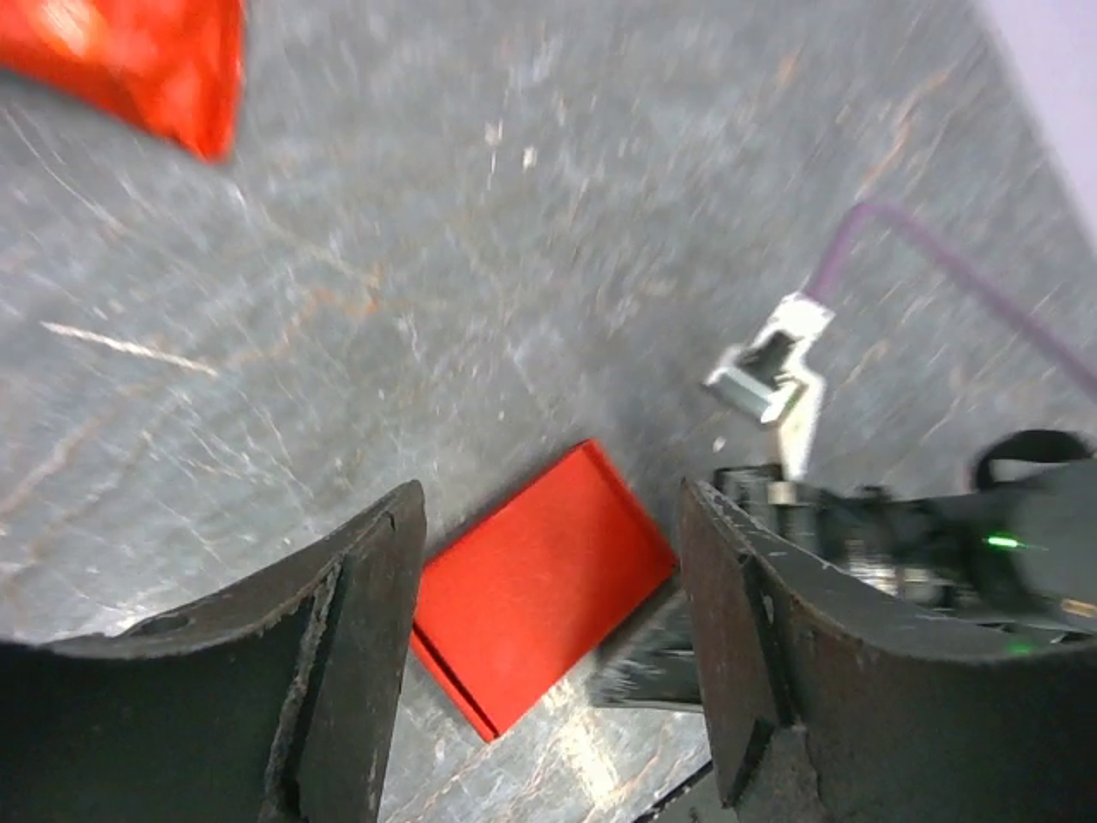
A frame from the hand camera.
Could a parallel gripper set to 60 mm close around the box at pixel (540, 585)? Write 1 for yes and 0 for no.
0

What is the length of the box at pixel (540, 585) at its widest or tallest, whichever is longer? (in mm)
133 mm.

